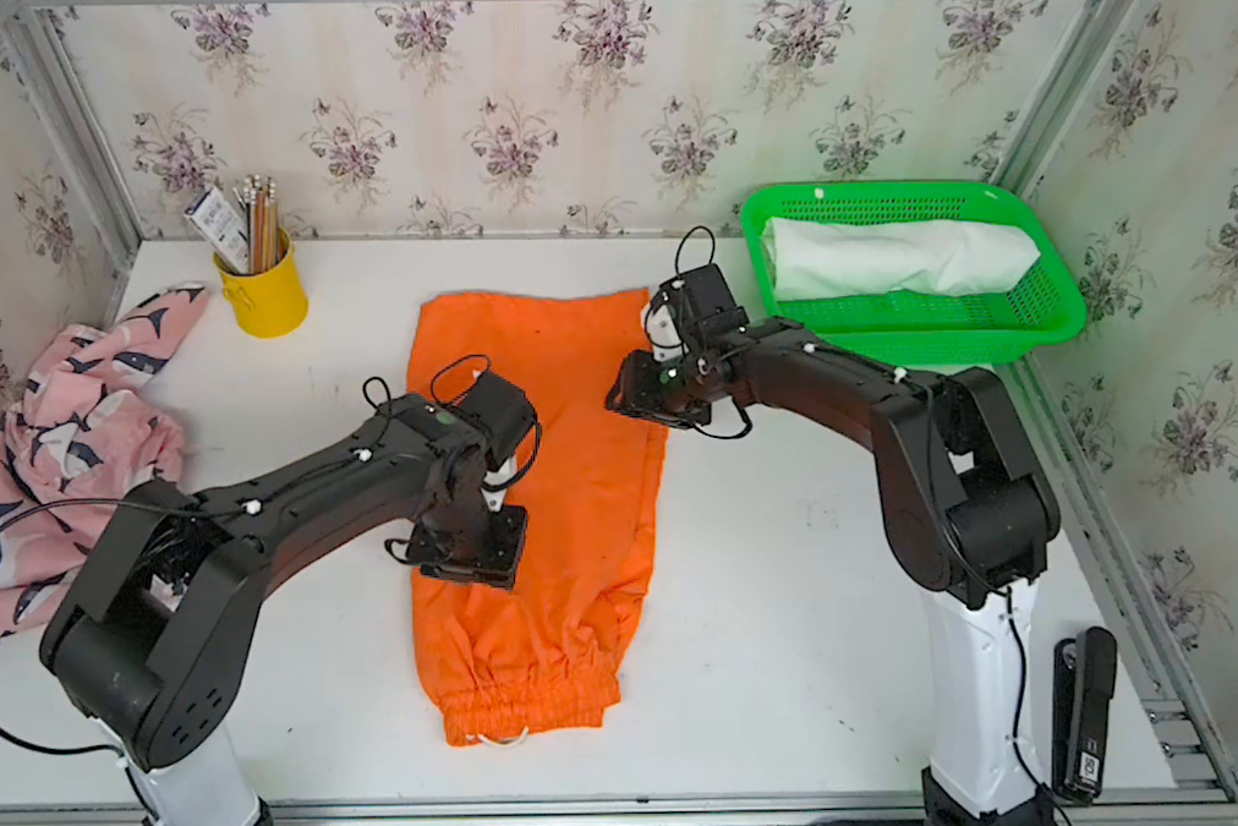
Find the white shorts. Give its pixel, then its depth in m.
(801, 258), 1.127 m
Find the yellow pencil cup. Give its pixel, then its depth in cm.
(270, 302), 106.5 cm
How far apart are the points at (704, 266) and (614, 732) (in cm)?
44.3
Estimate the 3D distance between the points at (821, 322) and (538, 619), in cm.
53.4
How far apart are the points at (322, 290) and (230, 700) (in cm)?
74.7
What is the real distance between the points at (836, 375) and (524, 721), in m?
0.416
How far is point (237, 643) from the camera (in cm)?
46.5
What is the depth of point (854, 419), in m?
0.643
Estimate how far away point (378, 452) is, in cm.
60.6
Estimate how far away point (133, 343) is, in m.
1.021
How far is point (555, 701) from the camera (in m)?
0.806
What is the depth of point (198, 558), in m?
0.501
